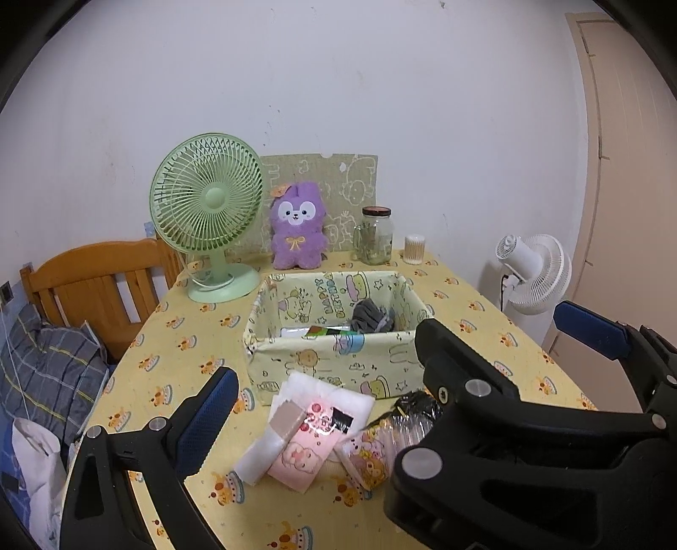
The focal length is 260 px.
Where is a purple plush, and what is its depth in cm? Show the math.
Location: (298, 226)
Opposite edges: (271, 227), (323, 224)
Size in pixels = √((323 − 271)² + (227 − 224)²) = 52 px
Real size ≈ 12.7 cm
Depth = focal length × real size / size in pixels = 260 × 12.7 / 52 = 63.5 cm
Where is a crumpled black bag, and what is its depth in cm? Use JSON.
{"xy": [417, 404], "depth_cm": 24.4}
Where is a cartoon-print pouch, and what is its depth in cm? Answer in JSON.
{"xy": [372, 459], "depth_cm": 19.0}
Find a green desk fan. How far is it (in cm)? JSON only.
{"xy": [210, 212], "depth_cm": 36.7}
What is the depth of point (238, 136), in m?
0.54
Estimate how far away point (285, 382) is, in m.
0.24
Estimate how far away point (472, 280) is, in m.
0.88
